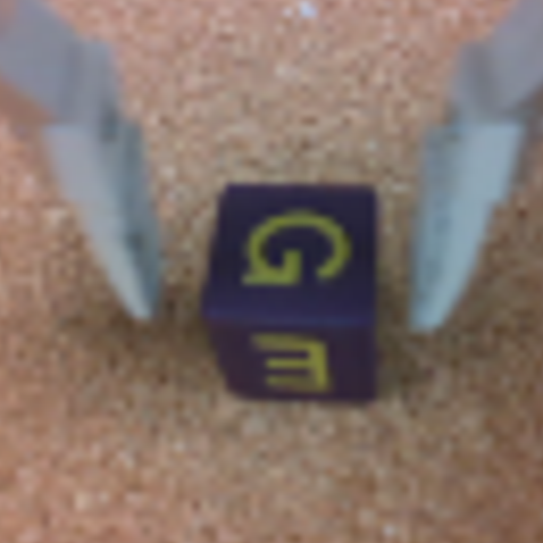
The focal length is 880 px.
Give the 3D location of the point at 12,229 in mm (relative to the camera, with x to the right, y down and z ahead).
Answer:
(-66, -11, 229)

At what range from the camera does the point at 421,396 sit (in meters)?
0.19

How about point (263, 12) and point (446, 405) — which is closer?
point (446, 405)

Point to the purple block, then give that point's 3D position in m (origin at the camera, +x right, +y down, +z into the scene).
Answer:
(288,304), at (0.003, 0.006, 0.165)

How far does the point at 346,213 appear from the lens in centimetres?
17.6

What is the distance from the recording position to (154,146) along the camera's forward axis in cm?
24.0

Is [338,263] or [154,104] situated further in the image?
[154,104]

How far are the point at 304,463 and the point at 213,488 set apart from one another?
2.0cm

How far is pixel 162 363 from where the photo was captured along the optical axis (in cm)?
20.2

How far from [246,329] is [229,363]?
0.01 meters

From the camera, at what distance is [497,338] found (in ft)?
0.64

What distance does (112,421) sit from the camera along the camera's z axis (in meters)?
0.20

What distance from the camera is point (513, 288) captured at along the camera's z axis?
0.20 m

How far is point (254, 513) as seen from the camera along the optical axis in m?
0.18

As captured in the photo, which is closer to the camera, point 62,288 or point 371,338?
point 371,338

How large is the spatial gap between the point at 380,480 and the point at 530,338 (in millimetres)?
47

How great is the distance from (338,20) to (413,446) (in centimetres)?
13.5

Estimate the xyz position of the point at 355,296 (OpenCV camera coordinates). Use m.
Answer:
(0.016, 0.005, 0.164)
